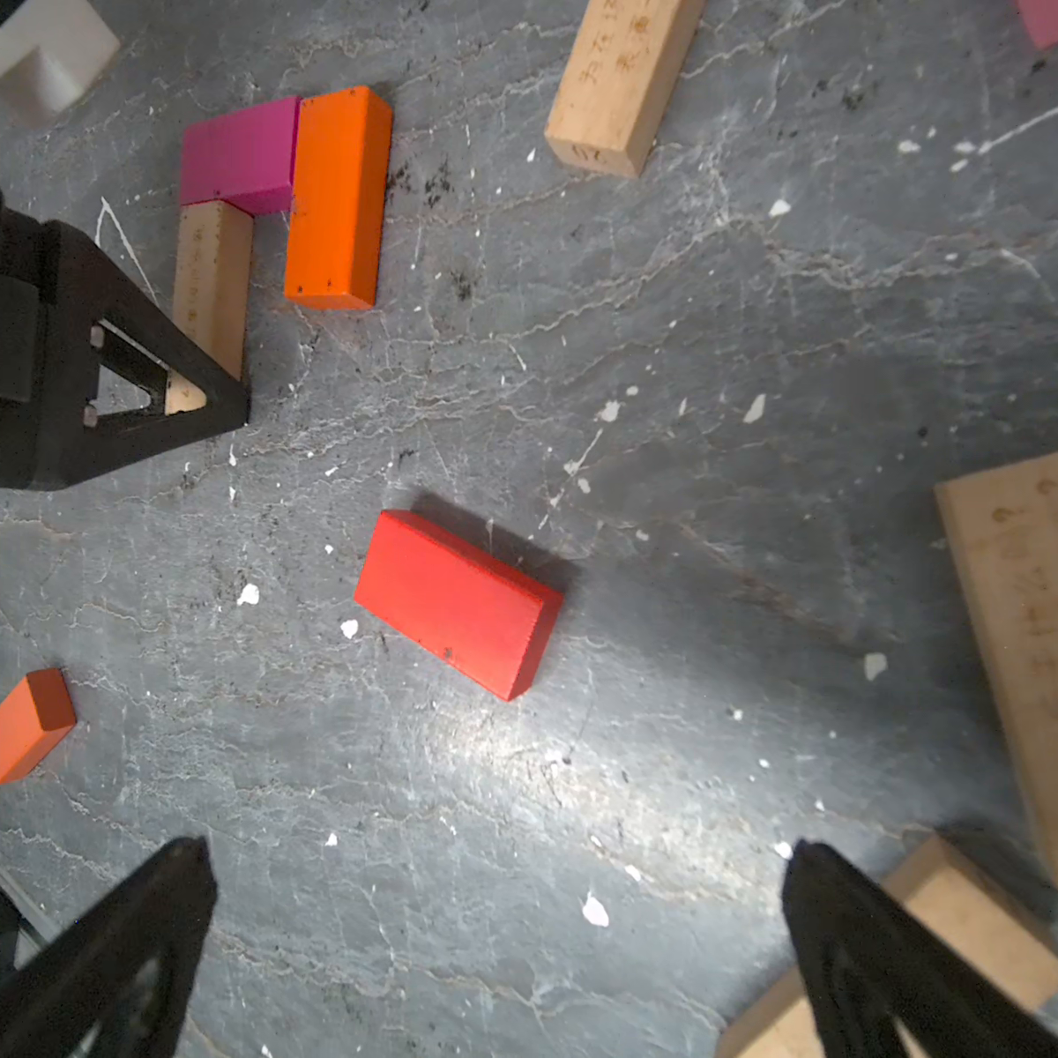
**Question:** Guess the length of the red block.
**Answer:** About 62 mm, I think.

**Question:** How much distance separates the camera from the red block?
**Answer:** Its depth is about 171 mm.

**Question:** Width of the red block greater than 70 mm?
**Answer:** no

